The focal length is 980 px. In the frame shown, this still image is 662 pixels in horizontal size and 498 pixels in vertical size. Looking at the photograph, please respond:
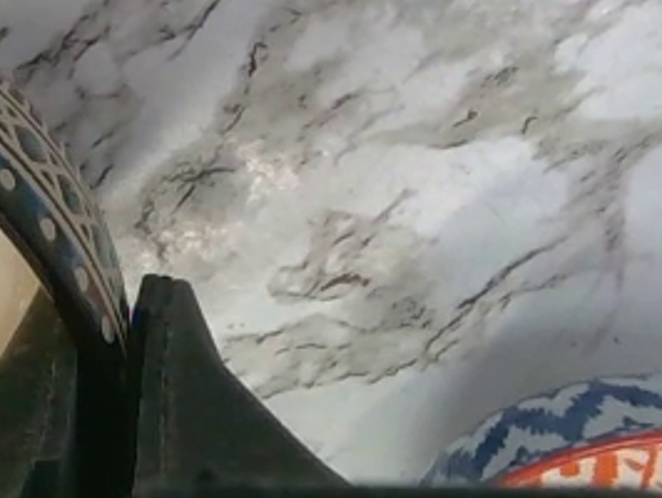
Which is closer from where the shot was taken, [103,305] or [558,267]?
[103,305]

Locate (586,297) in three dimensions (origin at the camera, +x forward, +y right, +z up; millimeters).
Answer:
(218, 53, -10)

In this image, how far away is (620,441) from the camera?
0.166 metres

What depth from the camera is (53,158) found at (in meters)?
0.118

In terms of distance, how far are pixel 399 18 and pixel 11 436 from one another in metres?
0.127

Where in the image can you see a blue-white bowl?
[610,419]

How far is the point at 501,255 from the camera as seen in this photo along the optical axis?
0.213 metres

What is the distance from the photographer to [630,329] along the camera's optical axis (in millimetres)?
223

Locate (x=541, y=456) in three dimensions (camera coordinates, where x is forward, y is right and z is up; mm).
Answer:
(170, 34, -34)

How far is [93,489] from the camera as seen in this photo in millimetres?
116

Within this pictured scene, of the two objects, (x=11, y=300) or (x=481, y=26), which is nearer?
(x=11, y=300)

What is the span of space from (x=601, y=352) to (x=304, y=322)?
64 millimetres

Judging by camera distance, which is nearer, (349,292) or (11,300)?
(11,300)

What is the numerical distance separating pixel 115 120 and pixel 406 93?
5.8cm

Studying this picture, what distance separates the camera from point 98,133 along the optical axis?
0.640 feet

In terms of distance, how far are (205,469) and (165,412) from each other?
15 mm

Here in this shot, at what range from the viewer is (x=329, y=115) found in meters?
0.197

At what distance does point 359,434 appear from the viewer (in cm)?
23.1
